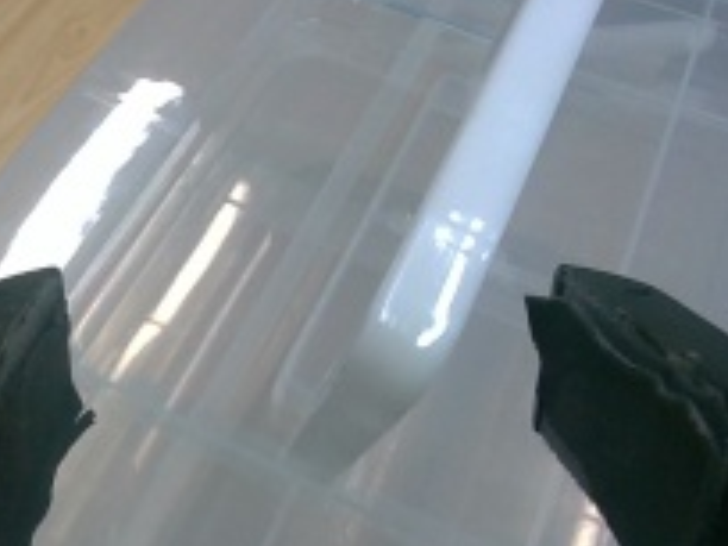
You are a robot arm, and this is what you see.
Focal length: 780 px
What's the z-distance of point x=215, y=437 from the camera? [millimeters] 317 mm
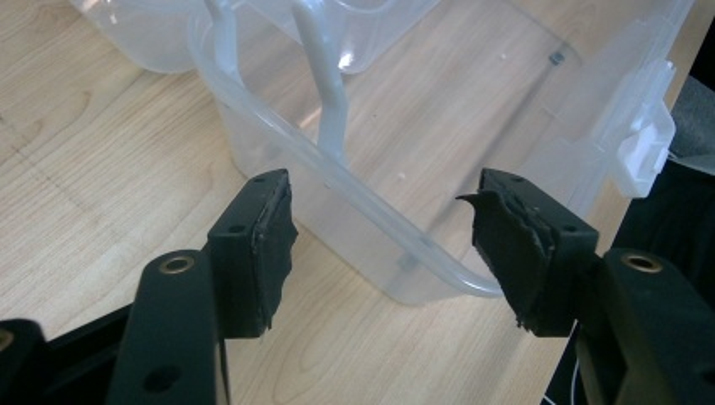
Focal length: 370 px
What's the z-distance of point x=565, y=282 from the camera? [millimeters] 77 mm
